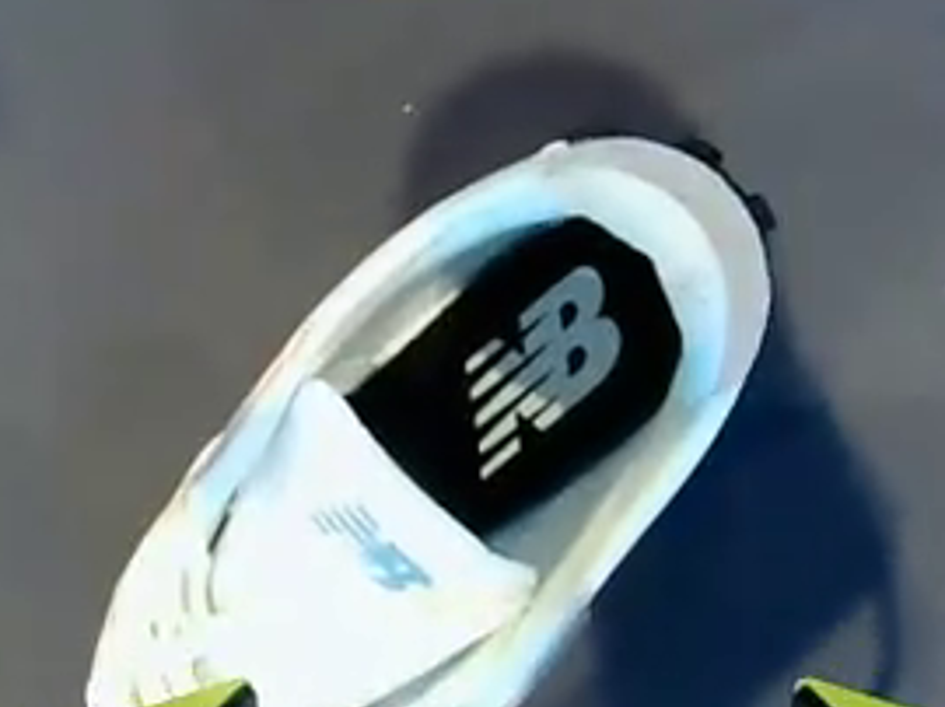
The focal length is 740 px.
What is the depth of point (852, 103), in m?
0.224
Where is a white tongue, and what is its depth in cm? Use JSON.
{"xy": [306, 589], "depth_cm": 15.9}
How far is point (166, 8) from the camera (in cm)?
23.1
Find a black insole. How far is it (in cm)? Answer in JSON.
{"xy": [554, 351], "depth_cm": 19.6}
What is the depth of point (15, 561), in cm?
26.5
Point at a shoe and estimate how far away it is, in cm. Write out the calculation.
Pixel: (390, 544)
Opposite edges: (284, 350), (604, 582)
Size in the image = sqrt((604 - 284)^2 + (582 - 350)^2) = 395 px
Actual size ≈ 8.7 cm
Depth = focal length * actual size / size in the image = 740 * 8.7 / 395 = 16.3 cm
